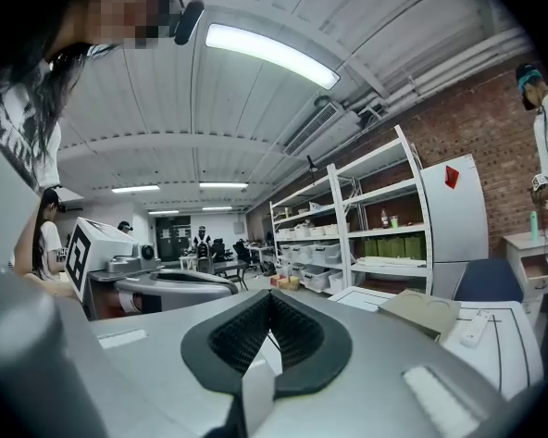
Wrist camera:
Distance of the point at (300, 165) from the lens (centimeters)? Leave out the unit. 340.0
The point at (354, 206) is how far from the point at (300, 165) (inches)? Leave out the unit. 73.3
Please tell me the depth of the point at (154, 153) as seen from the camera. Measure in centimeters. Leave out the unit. 199.9
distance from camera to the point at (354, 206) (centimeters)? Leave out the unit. 208.5
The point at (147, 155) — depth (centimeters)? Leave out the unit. 197.7
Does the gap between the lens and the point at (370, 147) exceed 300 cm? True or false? false
